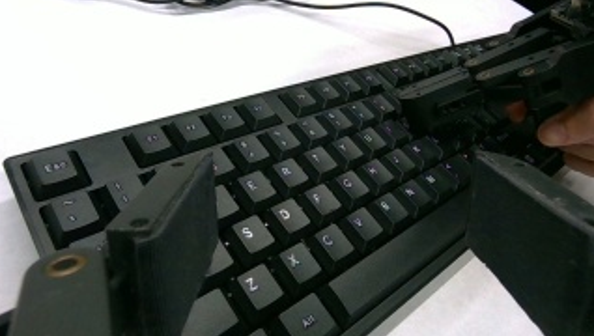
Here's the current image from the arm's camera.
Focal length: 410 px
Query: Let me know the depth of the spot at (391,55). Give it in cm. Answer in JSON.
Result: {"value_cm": 33.4}
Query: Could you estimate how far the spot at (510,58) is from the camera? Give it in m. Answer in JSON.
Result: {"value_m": 0.223}
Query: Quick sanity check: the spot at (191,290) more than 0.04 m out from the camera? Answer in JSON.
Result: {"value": true}
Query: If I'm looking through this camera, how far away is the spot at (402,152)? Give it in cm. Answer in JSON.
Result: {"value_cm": 21.9}
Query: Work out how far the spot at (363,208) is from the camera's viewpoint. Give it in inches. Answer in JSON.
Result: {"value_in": 7.3}
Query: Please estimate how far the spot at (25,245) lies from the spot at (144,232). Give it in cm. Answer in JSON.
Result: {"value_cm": 12.0}
